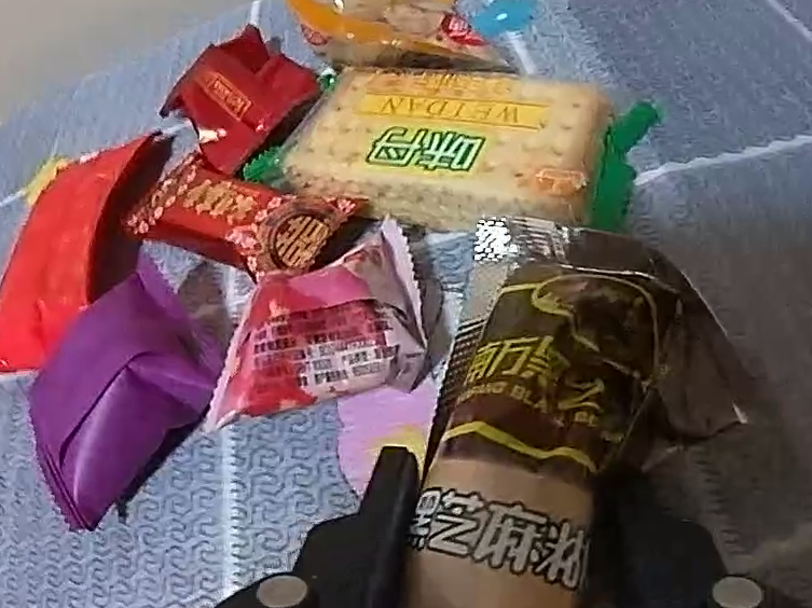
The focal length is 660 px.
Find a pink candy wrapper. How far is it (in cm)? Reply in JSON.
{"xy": [339, 330], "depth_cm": 14.0}
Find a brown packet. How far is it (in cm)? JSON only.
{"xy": [591, 359], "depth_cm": 11.2}
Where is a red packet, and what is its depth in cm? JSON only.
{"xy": [243, 86], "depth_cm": 21.8}
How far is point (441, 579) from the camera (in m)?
0.09
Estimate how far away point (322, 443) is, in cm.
14.7
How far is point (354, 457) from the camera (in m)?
0.14
